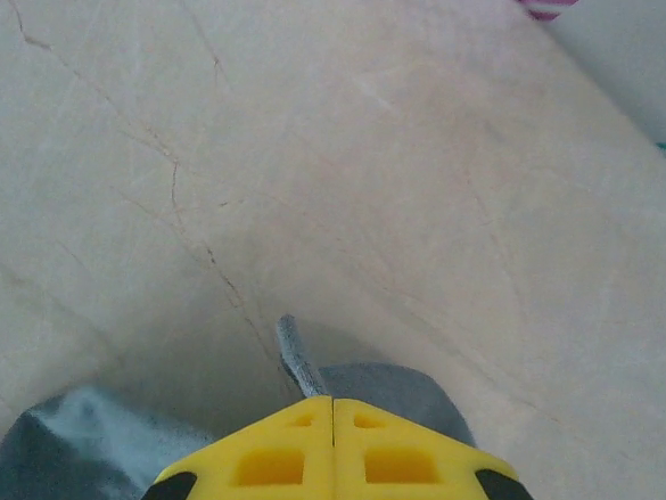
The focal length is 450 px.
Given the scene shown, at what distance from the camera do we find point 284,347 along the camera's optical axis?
17.0 cm

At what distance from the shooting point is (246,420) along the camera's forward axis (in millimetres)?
173

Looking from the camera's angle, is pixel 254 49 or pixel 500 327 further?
pixel 500 327

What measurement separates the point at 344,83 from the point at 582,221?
0.13 meters

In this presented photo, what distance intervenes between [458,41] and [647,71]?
0.09m

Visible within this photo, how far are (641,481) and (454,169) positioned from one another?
18.0 cm

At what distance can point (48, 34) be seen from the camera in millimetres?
161

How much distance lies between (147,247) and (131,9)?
9.0 centimetres

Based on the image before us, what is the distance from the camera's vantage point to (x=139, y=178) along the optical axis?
0.547 ft

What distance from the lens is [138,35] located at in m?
0.17

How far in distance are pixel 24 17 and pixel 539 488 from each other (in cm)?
28.6

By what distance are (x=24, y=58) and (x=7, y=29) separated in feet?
0.04

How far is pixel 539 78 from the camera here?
0.687 ft

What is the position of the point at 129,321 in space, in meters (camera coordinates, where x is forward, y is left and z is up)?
(0.164, 0.076, -0.027)

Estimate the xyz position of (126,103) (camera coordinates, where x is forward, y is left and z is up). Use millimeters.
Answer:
(166, 77, 55)

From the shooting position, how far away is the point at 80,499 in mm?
153

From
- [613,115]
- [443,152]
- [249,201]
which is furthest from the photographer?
[613,115]

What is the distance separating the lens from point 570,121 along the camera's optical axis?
0.21 meters

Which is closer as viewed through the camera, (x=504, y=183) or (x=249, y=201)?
(x=249, y=201)

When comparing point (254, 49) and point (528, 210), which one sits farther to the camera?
point (528, 210)

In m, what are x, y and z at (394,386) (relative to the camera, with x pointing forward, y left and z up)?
(0.183, -0.025, -0.056)

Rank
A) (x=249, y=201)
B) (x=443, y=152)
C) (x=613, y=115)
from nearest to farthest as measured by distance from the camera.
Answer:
(x=249, y=201) → (x=443, y=152) → (x=613, y=115)

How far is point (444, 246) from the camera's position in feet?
0.64
